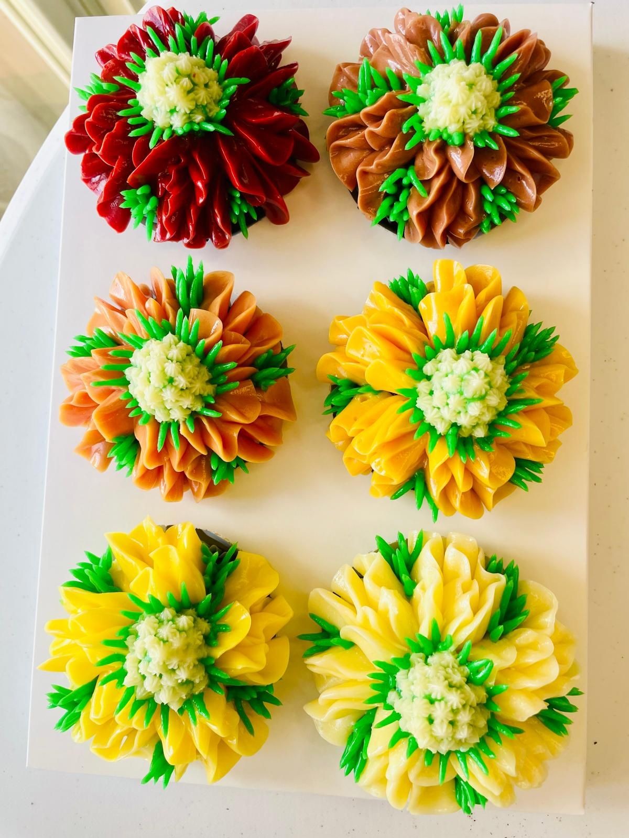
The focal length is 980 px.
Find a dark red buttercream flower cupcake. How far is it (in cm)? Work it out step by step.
Pixel: (191, 129)
Endpoints: (80, 114), (317, 152)
Span in pixels = sqrt((317 - 80)**2 + (152 - 114)**2) = 240 px
Physical span ~ 7.1 cm
Depth = focal length * physical span / span in pixels = 980 * 7.1 / 240 = 29.0 cm
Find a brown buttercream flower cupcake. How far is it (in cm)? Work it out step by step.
Pixel: (448, 124)
Endpoints: (333, 164), (567, 84)
Span in pixels = sqrt((567 - 333)**2 + (164 - 84)**2) = 247 px
Physical span ~ 7.3 cm
Depth = focal length * physical span / span in pixels = 980 * 7.3 / 247 = 29.0 cm
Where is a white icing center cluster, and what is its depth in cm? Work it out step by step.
Pixel: (440, 703)
Endpoints: (411, 655), (472, 746)
Span in pixels = sqrt((472 - 411)**2 + (746 - 655)**2) = 110 px
Physical span ~ 3.0 cm
Depth = focal length * physical span / span in pixels = 980 * 3.0 / 110 = 26.7 cm
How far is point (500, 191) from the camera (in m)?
0.288
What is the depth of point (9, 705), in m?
0.336
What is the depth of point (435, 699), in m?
0.264
